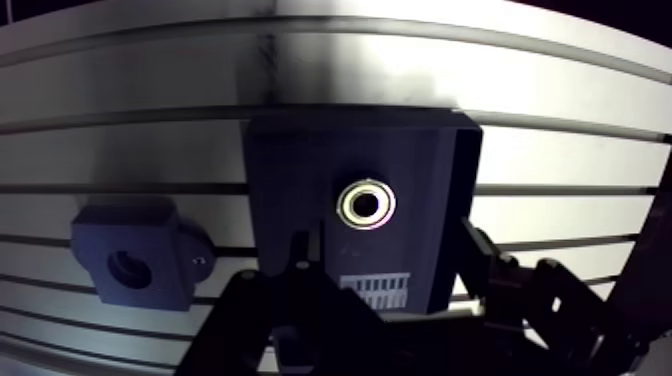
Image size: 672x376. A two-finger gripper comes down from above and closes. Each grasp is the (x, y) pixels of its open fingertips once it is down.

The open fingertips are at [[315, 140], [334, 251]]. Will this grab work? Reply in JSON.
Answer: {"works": false, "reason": "slips"}

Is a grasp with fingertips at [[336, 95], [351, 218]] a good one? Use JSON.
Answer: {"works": false, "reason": "blocked"}

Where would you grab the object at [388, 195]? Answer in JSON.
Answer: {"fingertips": [[321, 209], [408, 187]]}

